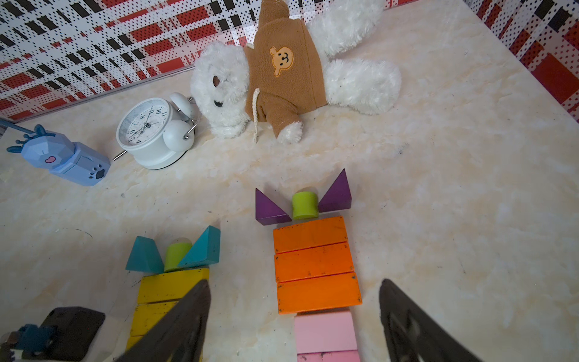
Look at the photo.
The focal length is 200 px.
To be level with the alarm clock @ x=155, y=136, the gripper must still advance 0.249 metres.
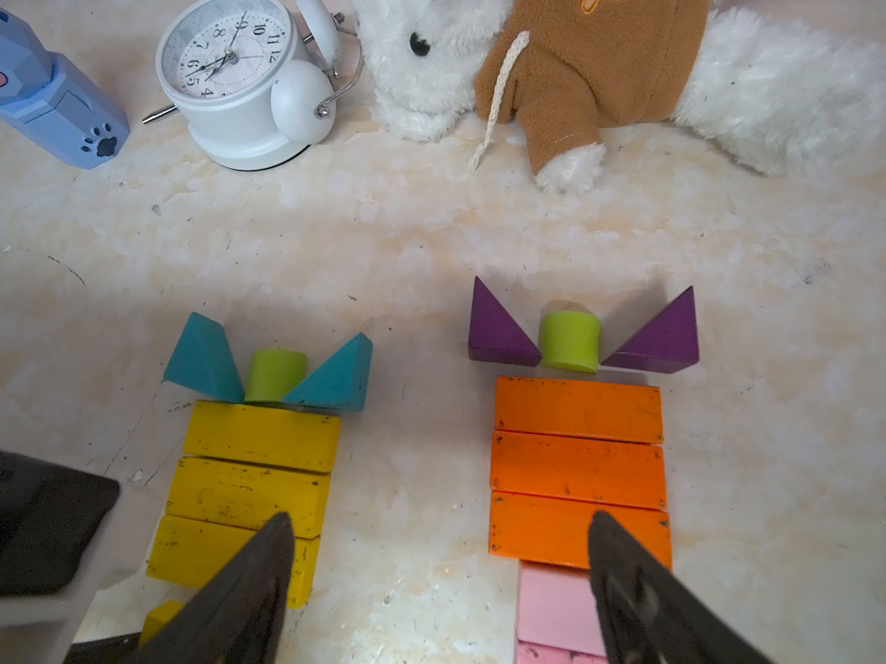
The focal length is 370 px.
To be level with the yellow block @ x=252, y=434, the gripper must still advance 0.109 metres.
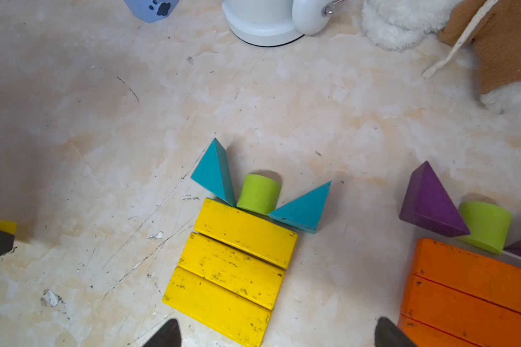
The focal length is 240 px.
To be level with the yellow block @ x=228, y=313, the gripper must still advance 0.074 metres.
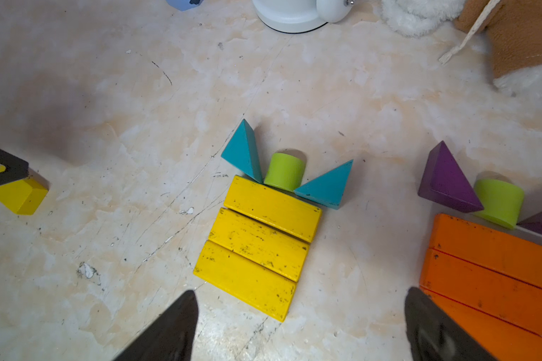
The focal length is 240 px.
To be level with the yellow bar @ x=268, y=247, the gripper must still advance 0.099 metres.
